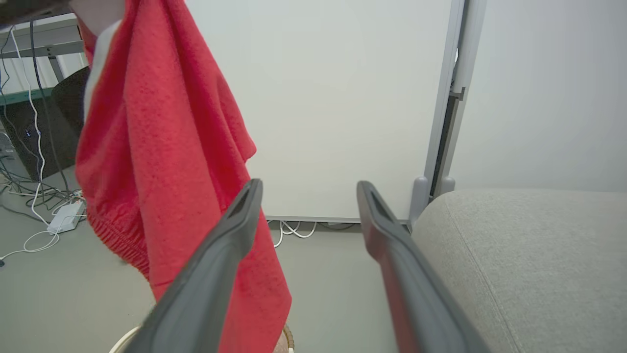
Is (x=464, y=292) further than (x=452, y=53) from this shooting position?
No

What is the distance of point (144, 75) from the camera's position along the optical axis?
117 mm

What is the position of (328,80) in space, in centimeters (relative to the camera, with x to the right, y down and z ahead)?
(4.7, -25.4, 64.5)

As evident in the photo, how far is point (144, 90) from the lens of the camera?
0.385 ft

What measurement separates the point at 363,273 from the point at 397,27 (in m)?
0.673

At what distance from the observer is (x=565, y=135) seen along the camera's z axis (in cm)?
62.3

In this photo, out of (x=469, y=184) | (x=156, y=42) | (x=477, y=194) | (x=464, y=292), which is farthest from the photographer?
(x=469, y=184)

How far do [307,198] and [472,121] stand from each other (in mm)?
535

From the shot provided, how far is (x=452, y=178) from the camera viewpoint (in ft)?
2.384

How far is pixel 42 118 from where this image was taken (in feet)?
4.007

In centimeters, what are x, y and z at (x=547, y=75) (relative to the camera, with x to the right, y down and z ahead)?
(59.2, -24.9, 56.8)

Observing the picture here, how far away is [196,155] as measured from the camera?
0.133 meters

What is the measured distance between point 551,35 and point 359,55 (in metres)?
0.456

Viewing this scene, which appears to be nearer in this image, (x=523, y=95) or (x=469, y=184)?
(x=523, y=95)

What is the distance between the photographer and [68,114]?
134.9cm

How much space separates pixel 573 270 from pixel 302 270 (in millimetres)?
617

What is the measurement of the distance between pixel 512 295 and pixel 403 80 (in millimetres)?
531

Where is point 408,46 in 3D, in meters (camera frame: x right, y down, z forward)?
(0.242, -0.318, 0.587)

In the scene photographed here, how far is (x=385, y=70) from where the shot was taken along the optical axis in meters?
0.617

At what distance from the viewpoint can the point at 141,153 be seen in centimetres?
11.7

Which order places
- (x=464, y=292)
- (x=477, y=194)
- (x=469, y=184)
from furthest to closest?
(x=469, y=184) > (x=477, y=194) > (x=464, y=292)

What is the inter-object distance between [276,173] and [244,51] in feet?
1.203

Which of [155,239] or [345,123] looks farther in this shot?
[345,123]
